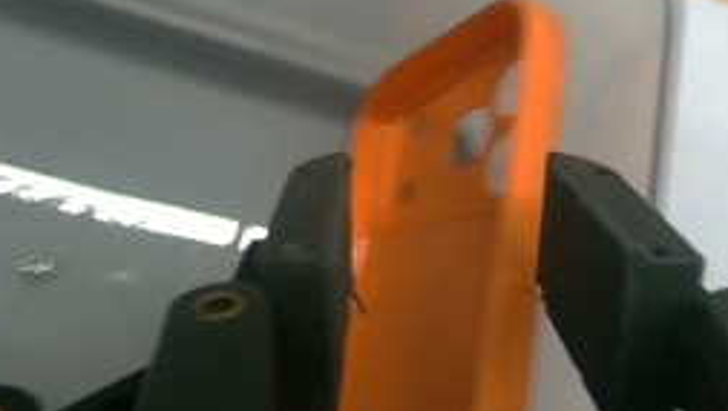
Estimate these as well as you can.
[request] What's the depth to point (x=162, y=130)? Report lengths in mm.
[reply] ~186 mm
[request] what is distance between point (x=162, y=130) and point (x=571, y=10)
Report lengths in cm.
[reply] ~14.7 cm
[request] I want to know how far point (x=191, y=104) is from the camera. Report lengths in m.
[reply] ~0.189 m
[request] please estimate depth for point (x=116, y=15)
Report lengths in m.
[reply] ~0.192 m
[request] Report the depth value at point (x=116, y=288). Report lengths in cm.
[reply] ~17.3 cm
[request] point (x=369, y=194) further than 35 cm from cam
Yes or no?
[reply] No
